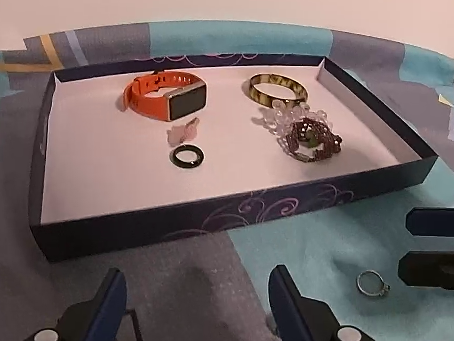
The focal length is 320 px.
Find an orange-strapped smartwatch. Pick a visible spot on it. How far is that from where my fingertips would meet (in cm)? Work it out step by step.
Where the fingertips would meet: pixel (195, 276), depth ~ 13.1 cm
Orange-strapped smartwatch: pixel (186, 99), depth ~ 25.6 cm
Forward = object depth - fingertip depth = 25.6 - 13.1 = 12.5 cm
Right of the fingertips ~ -0.7 cm
Down from the fingertips ~ -11.0 cm
Distance = sqrt(forward**2 + right**2 + down**2) = sqrt(12.5**2 + (-0.7)**2 + (-11.0)**2) = 16.7 cm
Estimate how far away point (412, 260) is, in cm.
12.8
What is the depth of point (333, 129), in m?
0.276
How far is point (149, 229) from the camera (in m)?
0.166
